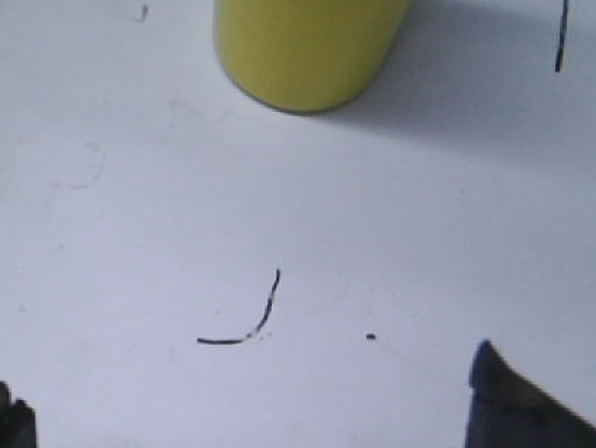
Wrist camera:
Do you think the surface at (476,380) or the surface at (313,248) is closer to the camera?
The surface at (476,380).
Tell me which of the surface at (419,61) and the surface at (173,447) sits nearer to the lens.
The surface at (173,447).
In this picture, how far from the camera is the surface at (64,221)?
23.3 centimetres.
distance camera the surface at (141,156)
24.5 centimetres.
For this image, is the surface at (576,92) less than 10 centimetres away from the camera?
No.
need distance the surface at (141,156) to the surface at (576,92)
16.2 centimetres.
Now find how far the surface at (476,380) is from the surface at (419,61).
17.9 centimetres.
Using depth, how far is the surface at (313,248) from the surface at (173,447)?
7.8 centimetres.
